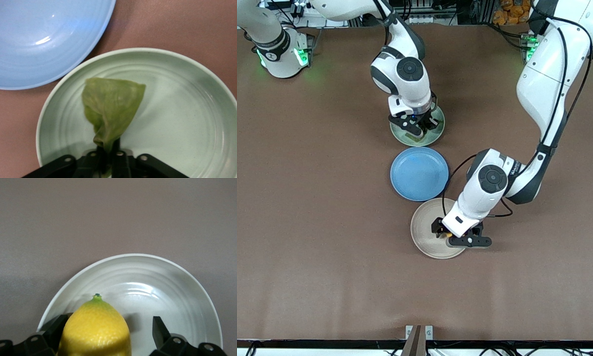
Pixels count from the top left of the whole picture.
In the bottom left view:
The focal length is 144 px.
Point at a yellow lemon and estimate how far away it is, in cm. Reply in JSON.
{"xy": [95, 329], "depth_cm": 10.9}
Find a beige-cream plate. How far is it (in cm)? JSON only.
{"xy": [167, 289], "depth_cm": 16.7}
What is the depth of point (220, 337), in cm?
16.2
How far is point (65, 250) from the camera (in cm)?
16.0
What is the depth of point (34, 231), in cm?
15.4
